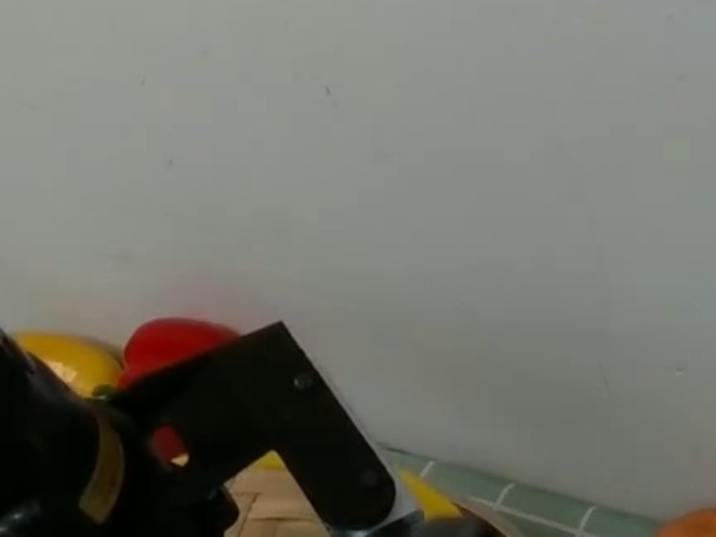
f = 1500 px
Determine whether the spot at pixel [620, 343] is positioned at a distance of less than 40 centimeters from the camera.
No.
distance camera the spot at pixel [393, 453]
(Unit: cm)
84.5 centimeters.
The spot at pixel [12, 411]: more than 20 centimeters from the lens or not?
Yes.
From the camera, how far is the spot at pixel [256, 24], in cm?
69.1 centimeters.
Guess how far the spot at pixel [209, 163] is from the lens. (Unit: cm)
77.0 centimeters.
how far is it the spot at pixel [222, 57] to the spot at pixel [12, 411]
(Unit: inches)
12.8 inches.
